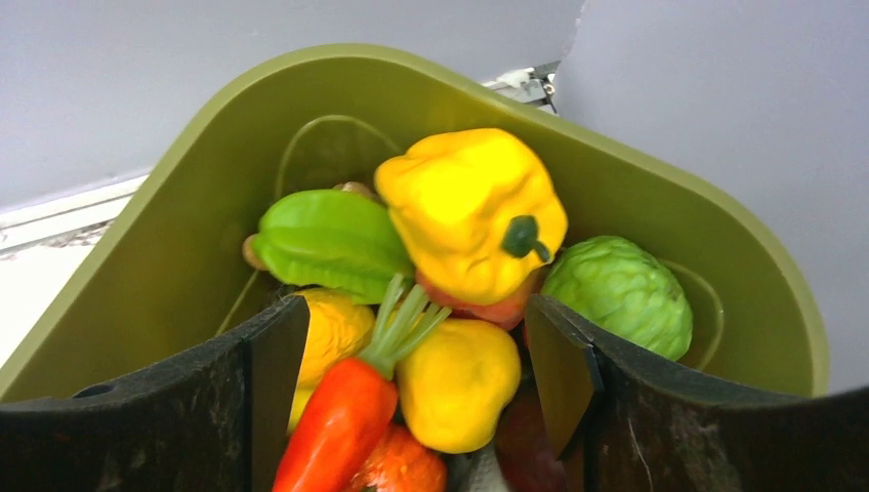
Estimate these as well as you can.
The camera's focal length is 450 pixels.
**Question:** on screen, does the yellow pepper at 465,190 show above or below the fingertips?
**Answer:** above

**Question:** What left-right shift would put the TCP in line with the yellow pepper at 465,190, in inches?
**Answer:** right by 0.7in

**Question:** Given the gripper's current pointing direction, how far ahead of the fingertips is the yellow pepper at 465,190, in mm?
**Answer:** 53mm

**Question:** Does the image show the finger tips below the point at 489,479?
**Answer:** no

